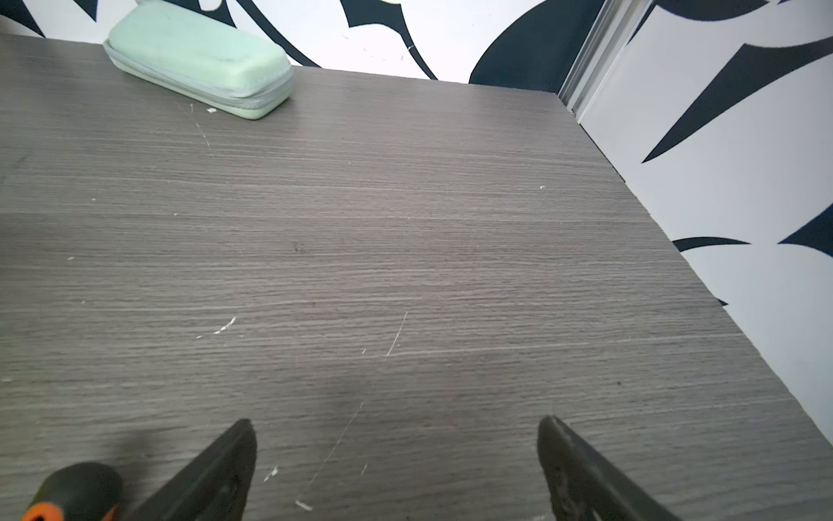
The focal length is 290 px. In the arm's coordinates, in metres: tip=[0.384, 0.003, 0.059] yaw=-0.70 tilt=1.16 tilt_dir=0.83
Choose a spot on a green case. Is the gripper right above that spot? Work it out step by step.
Green case: pixel (175, 47)
Going straight down, the gripper lands at: (400, 454)
Offset right in the image ≈ -0.203 m
Offset up in the image ≈ 0.266 m
Image right, in the arm's axes = (cos(yaw), sin(yaw)) = (cos(-0.70), sin(-0.70)) = (0.765, -0.644)
Image up, in the arm's axes = (-sin(yaw), cos(yaw)) = (0.644, 0.765)
Move = offset right × image right + offset up × image up = -0.203 × (0.765, -0.644) + 0.266 × (0.644, 0.765) = (0.016, 0.334) m
Target = tip + move = (0.384, 0.003) + (0.016, 0.334) = (0.400, 0.337) m
Length of the move = √(0.016² + 0.334²) = 0.334 m
Lined up (within 0.02 m)? 0.334 ≥ 0.02, so no
